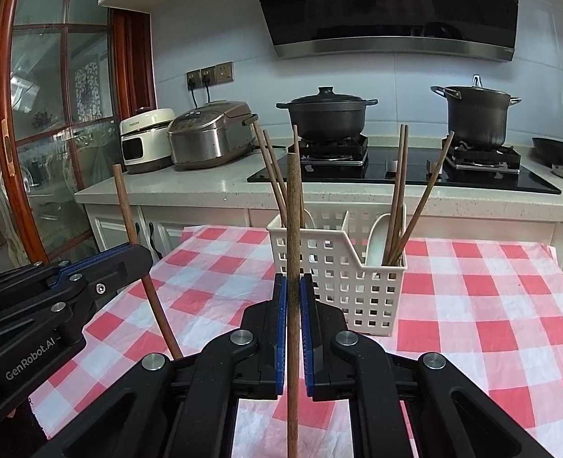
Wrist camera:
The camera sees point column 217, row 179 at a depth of 74.9 cm.
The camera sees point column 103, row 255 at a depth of 13.2 cm.
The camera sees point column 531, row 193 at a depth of 43.7 cm.
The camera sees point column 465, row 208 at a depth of 45.6 cm.
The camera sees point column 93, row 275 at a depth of 11.5 cm.
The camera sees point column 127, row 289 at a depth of 46.8 cm.
